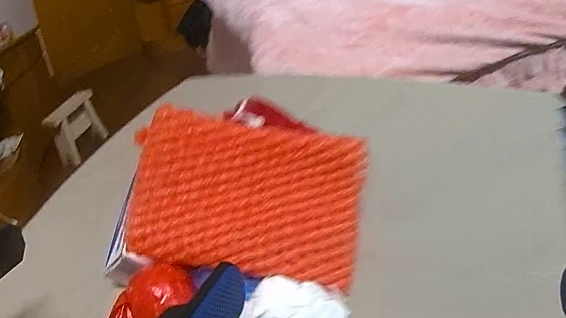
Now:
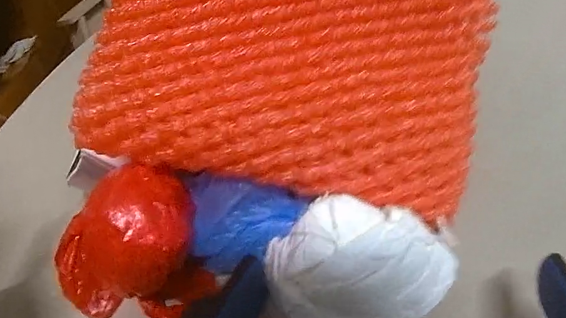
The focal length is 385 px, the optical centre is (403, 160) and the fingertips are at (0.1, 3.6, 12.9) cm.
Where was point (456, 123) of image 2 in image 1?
[345, 230]
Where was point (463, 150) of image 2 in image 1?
[351, 246]
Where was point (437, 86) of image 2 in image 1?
[331, 209]
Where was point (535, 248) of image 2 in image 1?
[408, 301]
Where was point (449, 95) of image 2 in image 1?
[340, 214]
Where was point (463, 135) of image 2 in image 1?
[351, 237]
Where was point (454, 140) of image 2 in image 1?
[345, 240]
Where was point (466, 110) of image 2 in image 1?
[352, 221]
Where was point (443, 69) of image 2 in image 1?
[334, 198]
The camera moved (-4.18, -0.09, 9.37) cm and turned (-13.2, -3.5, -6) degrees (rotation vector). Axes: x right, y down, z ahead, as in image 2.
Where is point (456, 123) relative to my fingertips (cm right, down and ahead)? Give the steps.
Match in image 1: (345, 230)
Lens distortion: small
Without the rotation = (345, 230) rotated by (13.2, 3.5, 6) degrees = (367, 135)
Parallax in x = 367 - 456 = -89 px
Pixels from centre = 367 - 403 = -36 px
Depth = (focal length · move right - pixels from centre · move ahead) / parallax = (385 · (-4.18) - (-36) · 9.37) / (-89) = (-1609.3 - (-337.32)) / (-89) = -1271.98 / (-89) = 14.3 cm
Right of the camera = (x - centre x) · depth / focal length = (456 - 403) · 14.3 / 385 = 2.0 cm
Down from the camera = (y - centre y) · depth / focal length = (123 - 160) · 14.3 / 385 = -1.4 cm
From the fingertips = (right, down, depth) - fingertips = (2.0, -1.4, 14.3) - (0.1, 3.6, 12.9) = (1.9, -5.0, 1.4) cm
Between the fingers? no
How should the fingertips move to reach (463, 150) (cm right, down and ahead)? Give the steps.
Match in image 1: (351, 246)
Lens distortion: small
Without the rotation = (351, 246) rotated by (13.2, 3.5, 6) degrees = (372, 151)
Parallax in x = 372 - 463 = -91 px
Pixels from centre = 372 - 403 = -31 px
Depth = (focal length · move right - pixels from centre · move ahead) / parallax = (385 · (-4.18) - (-31) · 9.37) / (-91) = (-1609.3 - (-290.47)) / (-91) = -1318.83 / (-91) = 14.5 cm
Right of the camera = (x - centre x) · depth / focal length = (463 - 403) · 14.5 / 385 = 2.3 cm
Down from the camera = (y - centre y) · depth / focal length = (150 - 160) · 14.5 / 385 = -0.4 cm
From the fingertips = (right, down, depth) - fingertips = (2.3, -0.4, 14.5) - (0.1, 3.6, 12.9) = (2.2, -4.0, 1.6) cm
Between the fingers? no
